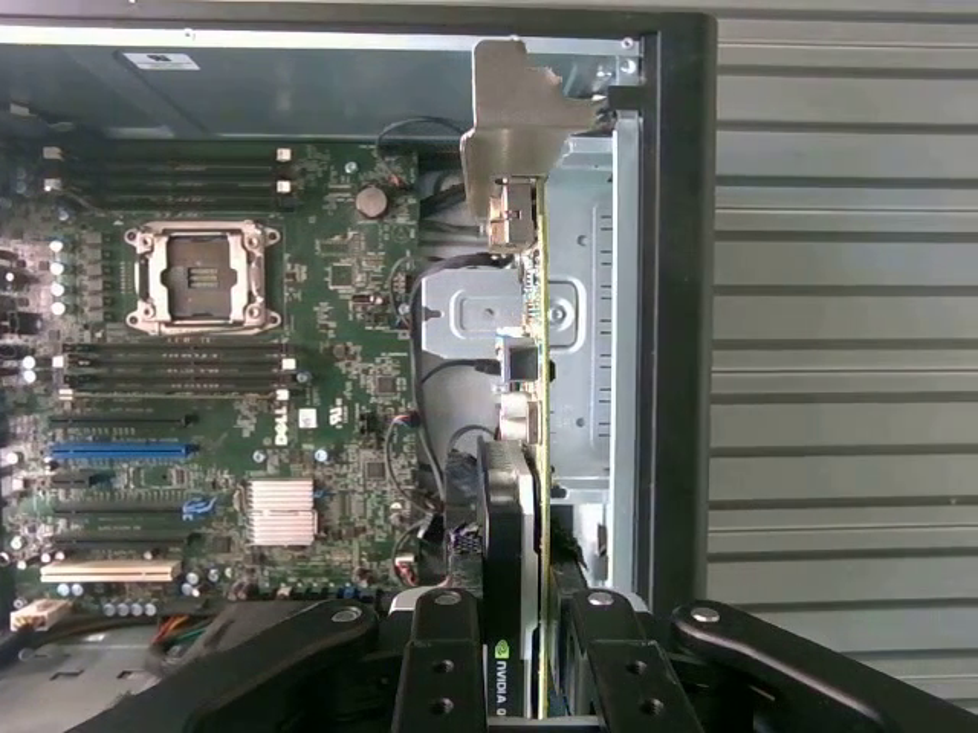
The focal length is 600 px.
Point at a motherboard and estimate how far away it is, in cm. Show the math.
Position in the image: (205, 370)
Endpoints: (209, 142), (209, 596)
Apparent span = 596 - 142 = 454 px
Real span ≈ 30.6 cm
Depth = focal length · real span / apparent span = 600 · 30.6 / 454 = 40.4 cm
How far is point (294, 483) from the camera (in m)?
0.41
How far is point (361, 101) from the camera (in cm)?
33.5
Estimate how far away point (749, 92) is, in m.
0.42
